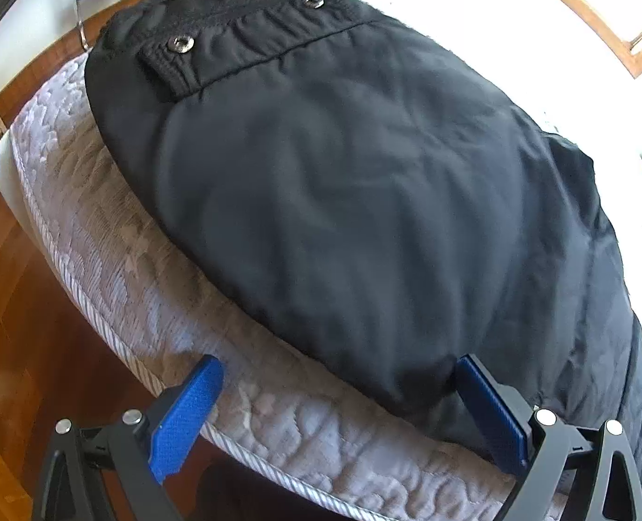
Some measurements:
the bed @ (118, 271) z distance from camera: 11 cm
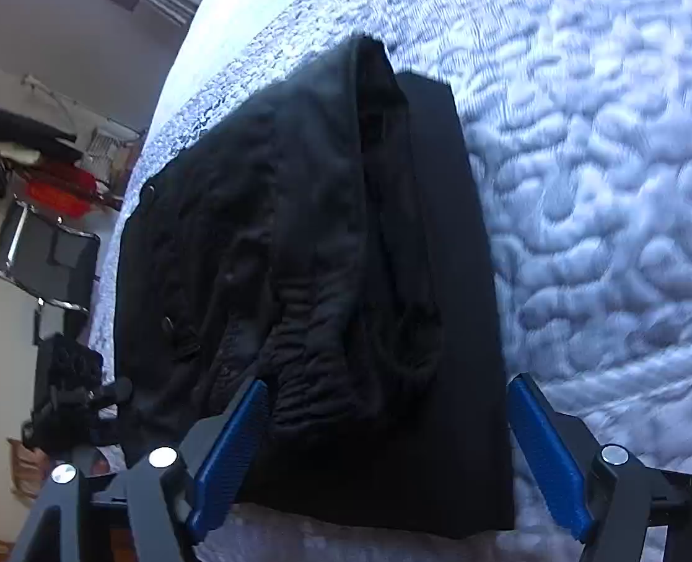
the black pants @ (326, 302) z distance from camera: 13 cm
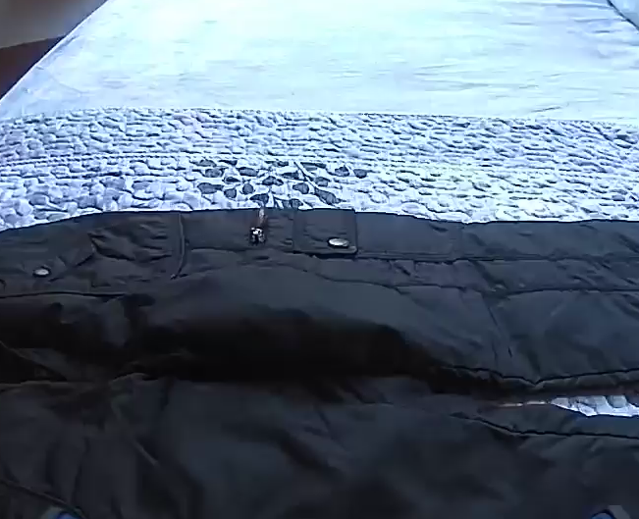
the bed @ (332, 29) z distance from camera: 104 cm
